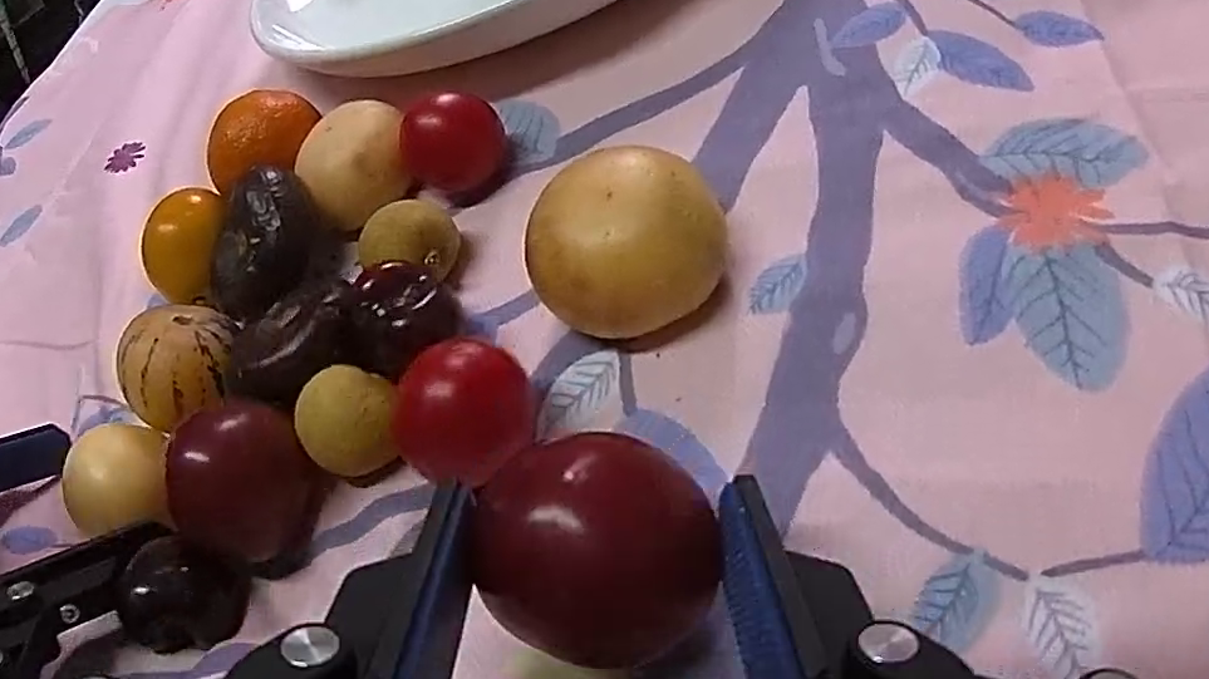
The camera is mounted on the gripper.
Locate a pink floral cloth and estimate the distance from the camera (centimeters). x=1115, y=10, 18 cm
The large yellow round fruit at x=625, y=241 is how far from the camera? Round it. That's 16 cm.
Give a pixel on a dark red plum, and its distance along the optical axis in centimeters. x=595, y=547, 10 cm
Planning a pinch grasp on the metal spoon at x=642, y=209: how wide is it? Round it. The camera can't see the metal spoon from here.
